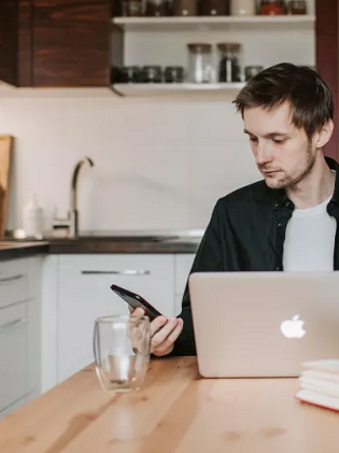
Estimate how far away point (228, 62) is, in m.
3.28
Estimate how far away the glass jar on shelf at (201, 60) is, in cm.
330.7
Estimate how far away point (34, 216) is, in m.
3.34
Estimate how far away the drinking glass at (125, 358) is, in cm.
112.1
